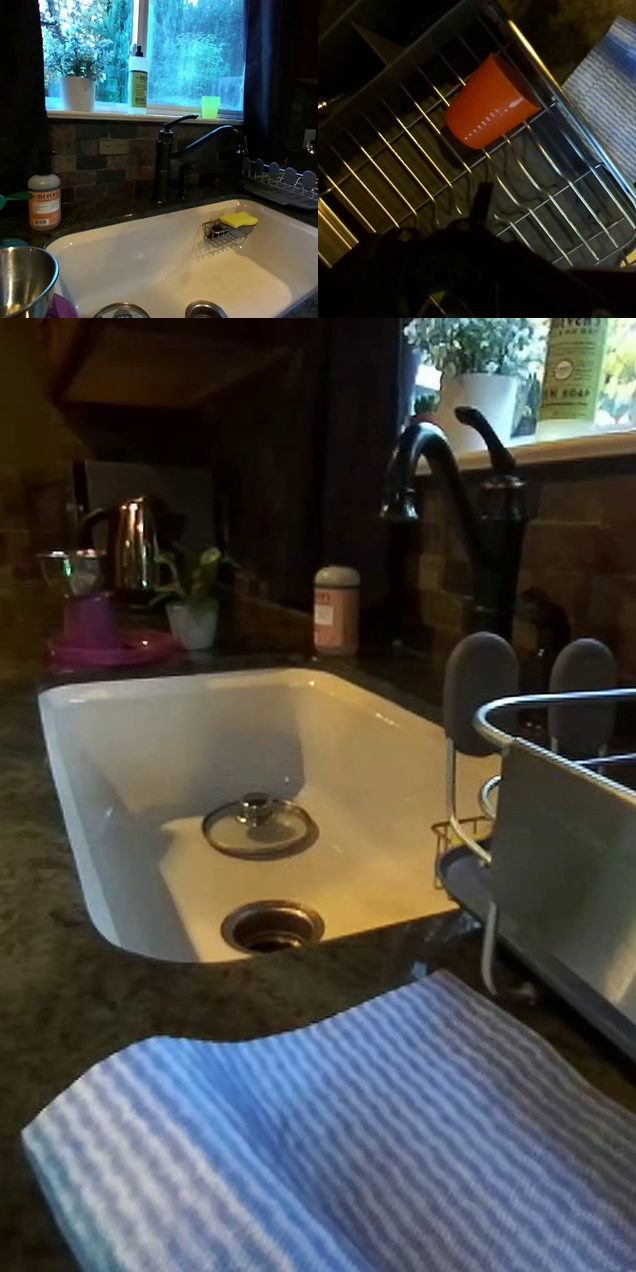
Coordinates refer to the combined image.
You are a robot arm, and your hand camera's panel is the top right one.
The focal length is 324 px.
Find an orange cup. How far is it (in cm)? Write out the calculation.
Pixel: (492, 104)
Edge pixels: (466, 80), (508, 132)
Size in pixels = sqrt((508 - 466)^2 + (132 - 80)^2) = 67 px
Physical size ≈ 6.7 cm
Distance from the camera = focal length * physical size / size in pixels = 324 * 6.7 / 67 = 32.4 cm
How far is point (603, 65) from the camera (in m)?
0.409
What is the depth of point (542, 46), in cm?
41.6
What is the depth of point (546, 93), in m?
0.387
